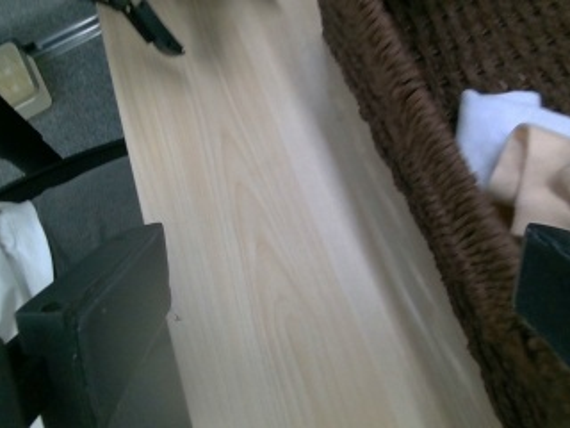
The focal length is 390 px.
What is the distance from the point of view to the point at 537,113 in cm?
21.2

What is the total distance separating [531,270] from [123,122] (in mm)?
292

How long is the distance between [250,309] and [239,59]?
186 millimetres

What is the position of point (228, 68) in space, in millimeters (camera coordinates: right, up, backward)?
(-42, 111, -297)

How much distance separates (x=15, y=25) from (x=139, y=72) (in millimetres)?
1466

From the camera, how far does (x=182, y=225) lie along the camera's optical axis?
0.26 metres

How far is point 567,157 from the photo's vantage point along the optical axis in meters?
0.18

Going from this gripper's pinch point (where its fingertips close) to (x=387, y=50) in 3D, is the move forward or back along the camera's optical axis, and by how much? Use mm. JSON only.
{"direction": "forward", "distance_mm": 26}

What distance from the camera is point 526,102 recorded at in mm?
220

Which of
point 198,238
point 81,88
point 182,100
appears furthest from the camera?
point 81,88

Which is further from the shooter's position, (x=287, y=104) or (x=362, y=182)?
(x=287, y=104)

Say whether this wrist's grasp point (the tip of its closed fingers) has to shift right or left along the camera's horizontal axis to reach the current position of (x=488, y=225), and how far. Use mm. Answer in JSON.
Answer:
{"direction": "right", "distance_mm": 48}

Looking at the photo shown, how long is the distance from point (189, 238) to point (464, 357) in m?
0.18

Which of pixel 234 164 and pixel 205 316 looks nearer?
pixel 205 316

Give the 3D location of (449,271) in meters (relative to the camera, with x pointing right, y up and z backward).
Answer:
(0.084, -0.030, -0.193)

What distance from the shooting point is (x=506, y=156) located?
0.624 feet

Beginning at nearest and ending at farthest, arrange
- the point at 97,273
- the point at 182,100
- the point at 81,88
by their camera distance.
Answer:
the point at 97,273 < the point at 182,100 < the point at 81,88

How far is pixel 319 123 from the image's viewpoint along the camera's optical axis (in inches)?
10.40

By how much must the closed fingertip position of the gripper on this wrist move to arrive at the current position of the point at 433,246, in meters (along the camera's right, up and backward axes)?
(0.066, -0.012, -0.095)

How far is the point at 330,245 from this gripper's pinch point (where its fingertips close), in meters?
0.12

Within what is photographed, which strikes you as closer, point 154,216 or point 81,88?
point 154,216

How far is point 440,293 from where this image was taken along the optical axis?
0.698 ft

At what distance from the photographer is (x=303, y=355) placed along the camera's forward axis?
220 mm

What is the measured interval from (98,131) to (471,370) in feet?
3.96

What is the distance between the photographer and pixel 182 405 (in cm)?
22.7

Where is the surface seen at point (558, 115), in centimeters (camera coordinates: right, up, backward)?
(15.5, 5.6, -21.0)

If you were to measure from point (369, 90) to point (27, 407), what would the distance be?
0.20m
